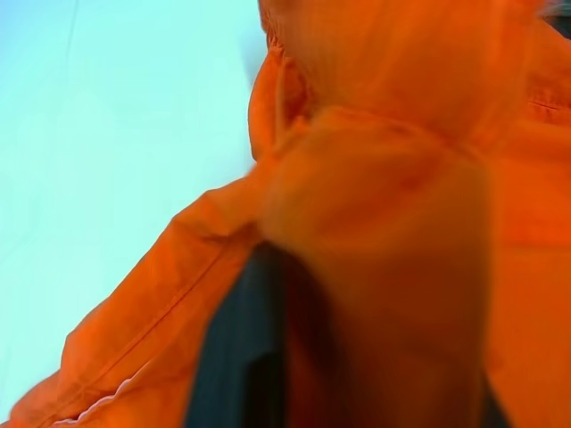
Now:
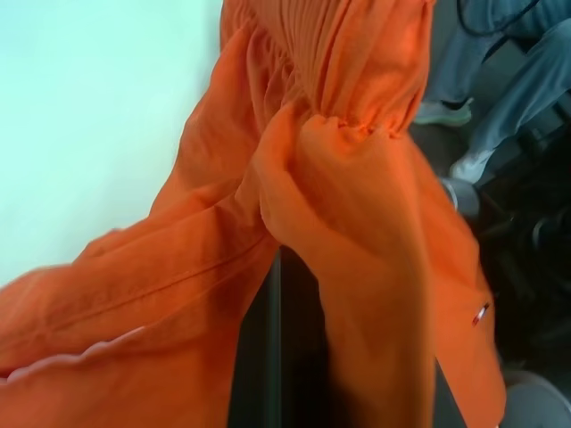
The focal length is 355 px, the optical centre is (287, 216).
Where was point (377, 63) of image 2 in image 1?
moved
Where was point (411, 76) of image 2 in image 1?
moved
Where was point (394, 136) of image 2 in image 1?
moved
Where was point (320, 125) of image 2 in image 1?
moved
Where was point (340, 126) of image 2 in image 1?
moved
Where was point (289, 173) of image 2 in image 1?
moved
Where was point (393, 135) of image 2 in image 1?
moved
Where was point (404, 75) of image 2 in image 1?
moved
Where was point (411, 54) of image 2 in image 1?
moved
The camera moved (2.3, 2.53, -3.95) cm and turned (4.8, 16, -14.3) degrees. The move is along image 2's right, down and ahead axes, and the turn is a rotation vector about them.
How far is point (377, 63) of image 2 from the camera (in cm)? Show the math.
Match in image 1: it moved, so can't triangulate
Depth by eye ≈ 7.0 cm
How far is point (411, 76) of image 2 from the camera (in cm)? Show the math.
Match in image 1: it moved, so can't triangulate
Depth by eye ≈ 7.1 cm
